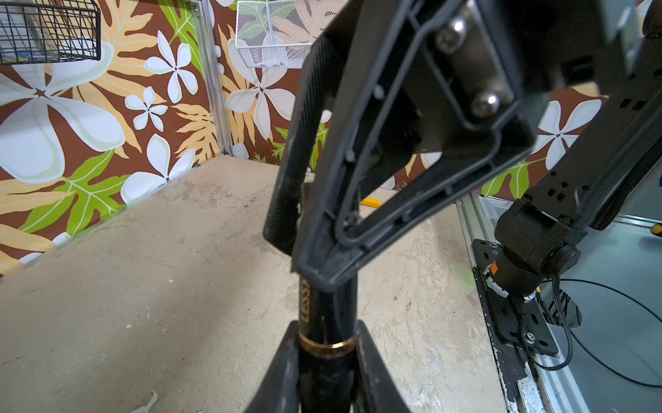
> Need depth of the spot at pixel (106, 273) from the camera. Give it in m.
0.372
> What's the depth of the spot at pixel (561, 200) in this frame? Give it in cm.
28.8
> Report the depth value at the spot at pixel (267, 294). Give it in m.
0.359
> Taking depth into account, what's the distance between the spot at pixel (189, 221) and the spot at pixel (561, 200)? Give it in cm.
61.4
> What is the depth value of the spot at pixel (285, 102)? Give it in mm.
675
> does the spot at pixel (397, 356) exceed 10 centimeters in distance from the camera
Yes
